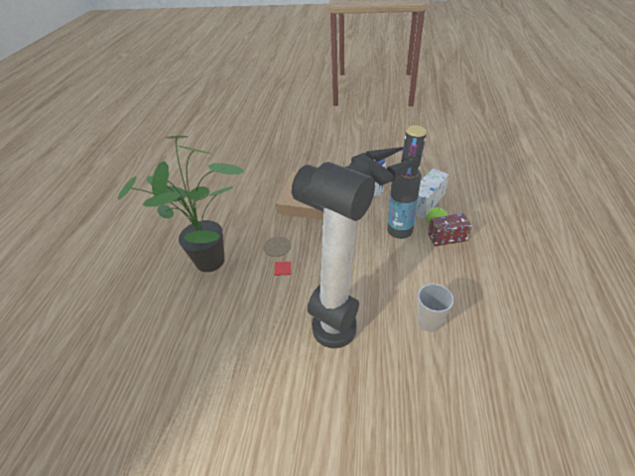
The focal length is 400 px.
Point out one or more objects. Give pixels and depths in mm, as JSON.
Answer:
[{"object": "can", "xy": [413, 148], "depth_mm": 1020}, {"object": "box", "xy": [431, 191], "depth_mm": 1355}, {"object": "cup", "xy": [435, 301], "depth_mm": 1082}]

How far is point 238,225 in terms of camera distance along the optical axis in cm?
142.7

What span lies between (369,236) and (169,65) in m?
2.00

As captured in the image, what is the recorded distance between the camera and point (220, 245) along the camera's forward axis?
122.6 cm

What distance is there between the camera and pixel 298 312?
1.14m

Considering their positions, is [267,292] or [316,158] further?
[316,158]

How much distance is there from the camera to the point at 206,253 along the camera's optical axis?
3.922 feet

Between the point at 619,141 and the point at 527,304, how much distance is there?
105.7cm

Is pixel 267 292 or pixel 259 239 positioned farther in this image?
pixel 259 239

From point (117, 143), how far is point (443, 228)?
5.120 feet

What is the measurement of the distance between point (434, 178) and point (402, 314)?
54.9cm

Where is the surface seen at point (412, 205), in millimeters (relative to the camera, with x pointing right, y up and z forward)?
(296, 101, 1236)

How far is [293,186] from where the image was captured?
928 millimetres

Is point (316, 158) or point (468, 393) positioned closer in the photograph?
point (468, 393)

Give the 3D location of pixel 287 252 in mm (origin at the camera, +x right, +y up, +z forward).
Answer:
(-101, -48, 1315)

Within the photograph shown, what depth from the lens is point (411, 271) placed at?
123.0 centimetres

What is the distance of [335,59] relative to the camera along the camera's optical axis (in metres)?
1.87

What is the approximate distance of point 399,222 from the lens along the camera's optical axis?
1283mm
